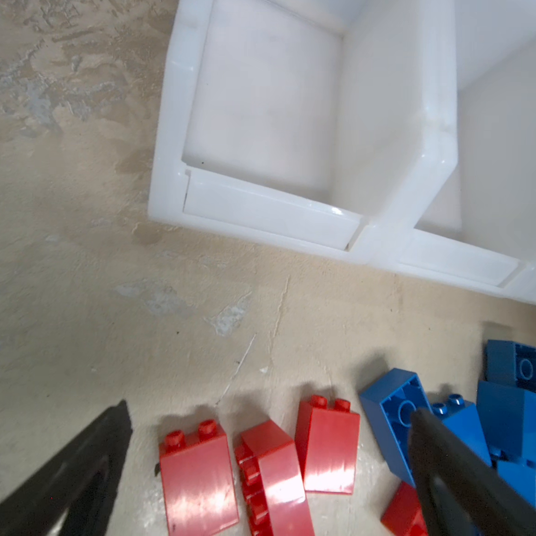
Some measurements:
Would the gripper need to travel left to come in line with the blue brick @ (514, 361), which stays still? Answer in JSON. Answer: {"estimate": false}
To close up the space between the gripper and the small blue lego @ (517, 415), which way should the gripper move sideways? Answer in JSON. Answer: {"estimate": "right"}
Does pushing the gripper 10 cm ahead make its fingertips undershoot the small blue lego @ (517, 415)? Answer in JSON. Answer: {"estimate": false}
